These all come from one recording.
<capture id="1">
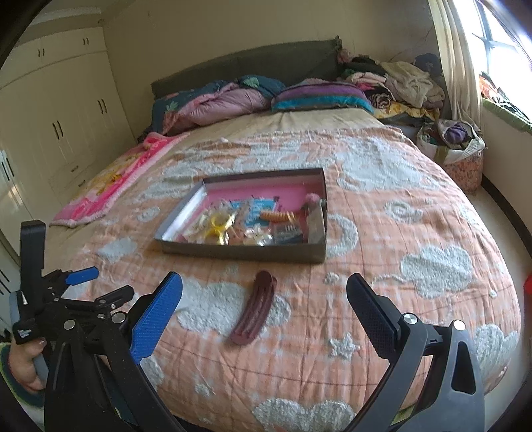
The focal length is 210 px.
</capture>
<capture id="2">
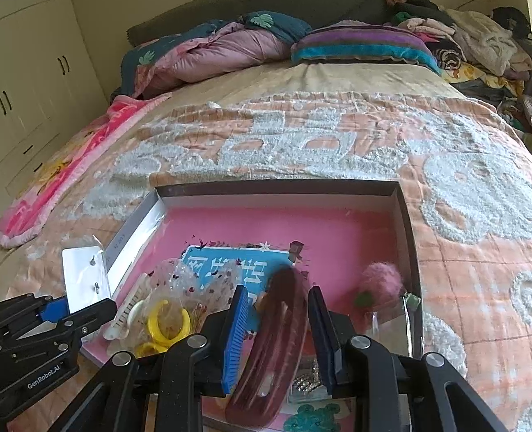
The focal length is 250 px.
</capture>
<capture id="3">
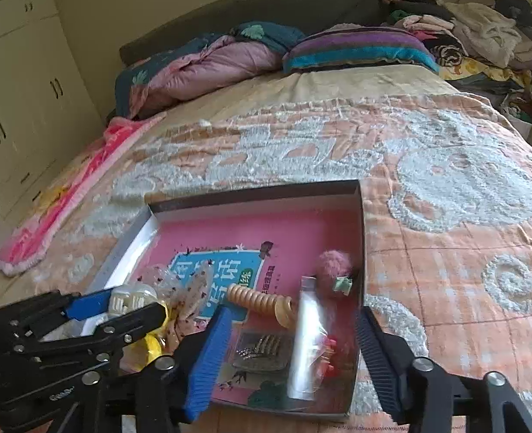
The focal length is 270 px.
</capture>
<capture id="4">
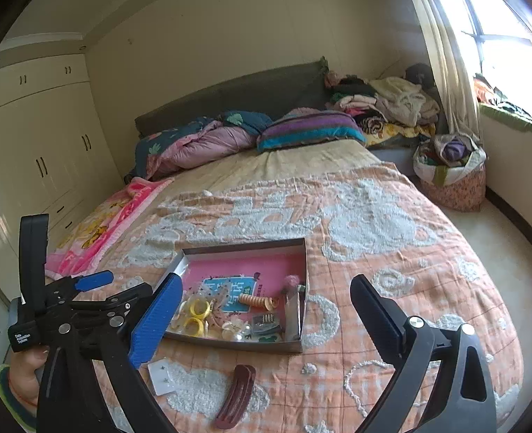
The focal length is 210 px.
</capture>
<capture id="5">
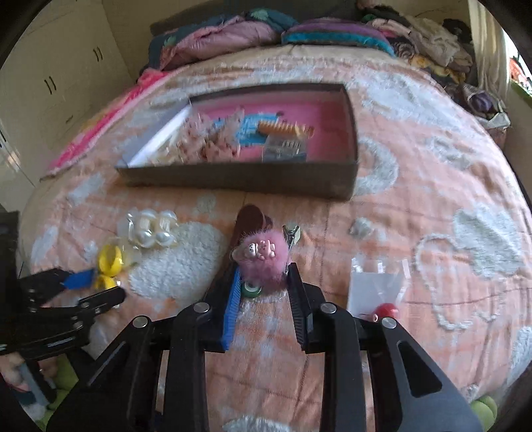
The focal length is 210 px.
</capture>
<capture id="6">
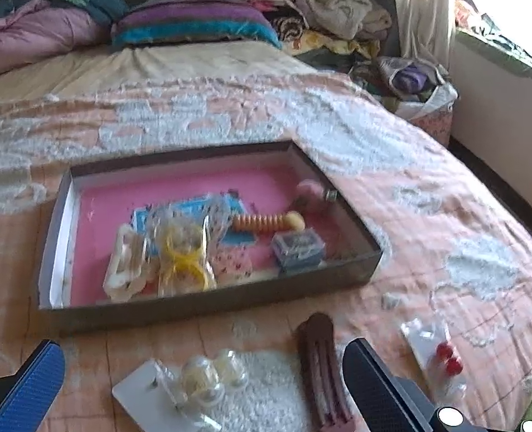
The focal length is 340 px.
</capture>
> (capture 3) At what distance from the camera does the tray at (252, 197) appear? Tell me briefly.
Its depth is about 0.32 m.
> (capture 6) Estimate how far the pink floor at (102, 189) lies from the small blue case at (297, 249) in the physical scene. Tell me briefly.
Just about 0.25 m.
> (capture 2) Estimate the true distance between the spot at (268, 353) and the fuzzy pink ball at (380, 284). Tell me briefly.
Roughly 0.09 m.
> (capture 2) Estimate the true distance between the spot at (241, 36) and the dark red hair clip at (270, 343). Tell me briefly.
I'd say 1.27 m.
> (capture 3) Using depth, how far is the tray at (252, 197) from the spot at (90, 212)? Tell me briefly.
~0.47 m
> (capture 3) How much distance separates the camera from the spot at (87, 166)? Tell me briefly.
Around 0.82 m.
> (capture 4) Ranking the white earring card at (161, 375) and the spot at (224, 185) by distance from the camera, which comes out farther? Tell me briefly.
The more distant is the spot at (224, 185).
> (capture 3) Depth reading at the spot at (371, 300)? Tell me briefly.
I'd estimate 0.20 m.
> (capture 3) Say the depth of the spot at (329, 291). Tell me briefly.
About 0.19 m.
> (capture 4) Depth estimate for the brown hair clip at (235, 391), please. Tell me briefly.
About 0.22 m.
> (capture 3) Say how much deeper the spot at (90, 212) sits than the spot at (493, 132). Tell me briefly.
It's 0.21 m farther away.
